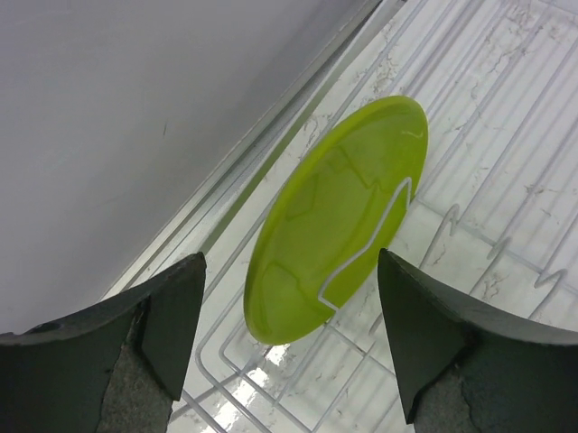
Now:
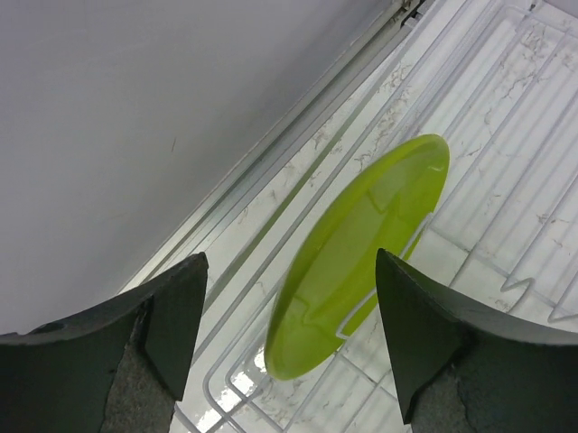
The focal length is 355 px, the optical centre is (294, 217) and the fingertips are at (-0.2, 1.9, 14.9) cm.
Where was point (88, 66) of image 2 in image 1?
[75, 47]
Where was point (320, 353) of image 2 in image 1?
[308, 323]
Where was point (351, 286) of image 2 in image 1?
[337, 258]
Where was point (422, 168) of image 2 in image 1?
[396, 133]
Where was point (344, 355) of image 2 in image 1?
[336, 329]
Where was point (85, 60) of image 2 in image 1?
[72, 41]
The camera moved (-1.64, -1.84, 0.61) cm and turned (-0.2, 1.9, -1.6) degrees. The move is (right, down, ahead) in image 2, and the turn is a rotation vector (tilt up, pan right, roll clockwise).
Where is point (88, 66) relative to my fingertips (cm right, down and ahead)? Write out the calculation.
Match in image 1: (75, 47)
Lens distortion: small
With the camera's turn undone = (75, 47) rotated by (0.2, -1.9, 1.6) degrees = (63, 35)
Shift in y = 35 − 66 = -31 px
Pixels from centre = 35 − 217 = -182 px
Depth = (focal length × move down − pixels from centre × move ahead) / shift = (355 × (-1.84) − (-182) × 0.61) / (-31) = (-653.2 − (-111.02)) / (-31) = -542.18 / (-31) = 17.5 cm
Right of the camera ≈ -10.3 cm
Down from the camera ≈ -7.6 cm
Offset = (right, down, depth) − fingertips = (-10.3, -7.6, 17.5) − (-0.2, 1.9, 14.9) = (-10.1, -9.5, 2.6) cm
Between the fingers? no
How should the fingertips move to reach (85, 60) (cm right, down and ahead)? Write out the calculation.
Match in image 1: (72, 41)
Lens distortion: small
With the camera's turn undone = (72, 41) rotated by (0.2, -1.9, 1.6) degrees = (60, 29)
Shift in y = 29 − 60 = -31 px
Pixels from centre = 29 − 217 = -188 px
Depth = (focal length × move down − pixels from centre × move ahead) / shift = (355 × (-1.84) − (-188) × 0.61) / (-31) = (-653.2 − (-114.68)) / (-31) = -538.52 / (-31) = 17.4 cm
Right of the camera ≈ -10.4 cm
Down from the camera ≈ -7.8 cm
Offset = (right, down, depth) − fingertips = (-10.4, -7.8, 17.4) − (-0.2, 1.9, 14.9) = (-10.2, -9.7, 2.5) cm
Between the fingers? no
